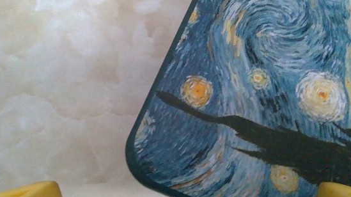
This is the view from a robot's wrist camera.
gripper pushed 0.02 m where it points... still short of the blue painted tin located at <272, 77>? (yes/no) yes
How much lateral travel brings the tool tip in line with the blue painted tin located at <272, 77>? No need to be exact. 4 cm to the right
